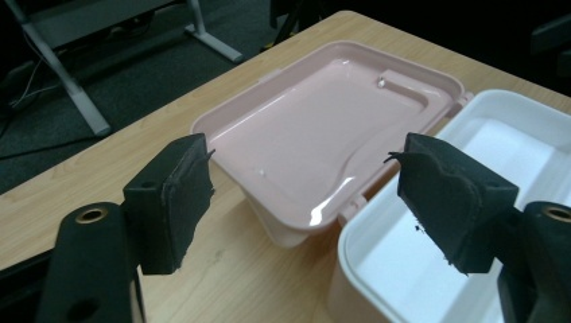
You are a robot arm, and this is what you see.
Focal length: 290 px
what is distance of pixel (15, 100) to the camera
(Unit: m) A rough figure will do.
1.46 m
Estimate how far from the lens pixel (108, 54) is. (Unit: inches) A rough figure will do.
68 in
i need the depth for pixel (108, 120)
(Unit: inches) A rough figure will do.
55 in
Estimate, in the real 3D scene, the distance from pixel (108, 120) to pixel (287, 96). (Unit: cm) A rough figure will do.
138 cm
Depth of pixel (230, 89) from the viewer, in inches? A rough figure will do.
18 in
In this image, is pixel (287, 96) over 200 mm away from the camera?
yes
